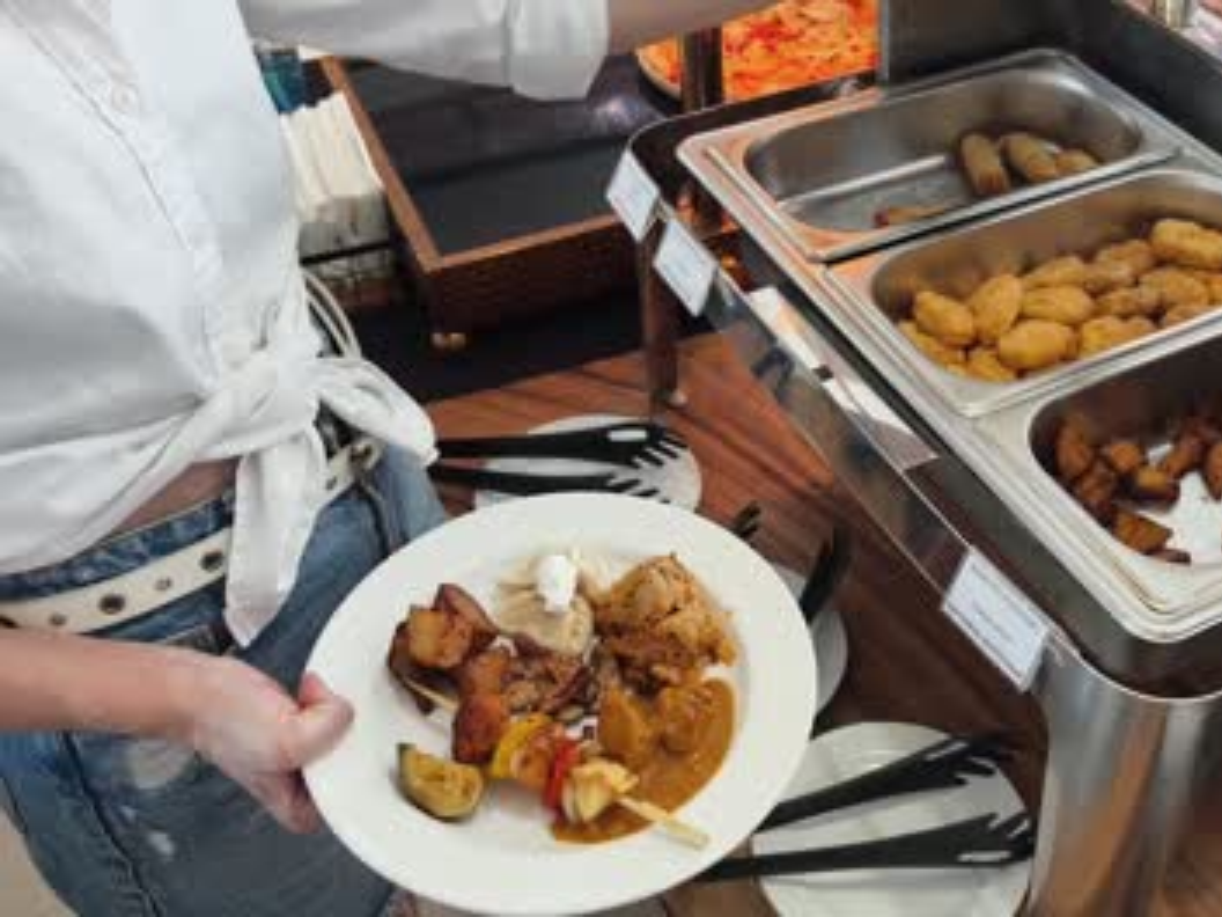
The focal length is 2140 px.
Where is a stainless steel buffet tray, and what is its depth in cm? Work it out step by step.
Pixel: (921, 147)
Opposite edges: (689, 164), (1147, 109)
Span in pixels = sqrt((1147 - 689)^2 + (164 - 109)^2) = 461 px
Real span ≈ 30.6 cm
Depth = focal length * real span / span in pixels = 2140 * 30.6 / 461 = 142.0 cm
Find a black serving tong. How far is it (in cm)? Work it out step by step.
Pixel: (897, 852)
Opposite edges: (696, 877), (1032, 835)
Span in pixels = sqrt((1032 - 696)^2 + (877 - 835)^2) = 339 px
Real span ≈ 18.3 cm
Depth = focal length * real span / span in pixels = 2140 * 18.3 / 339 = 115.5 cm
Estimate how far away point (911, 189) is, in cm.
143.1
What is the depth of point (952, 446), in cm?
113.6
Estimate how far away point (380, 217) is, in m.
1.633
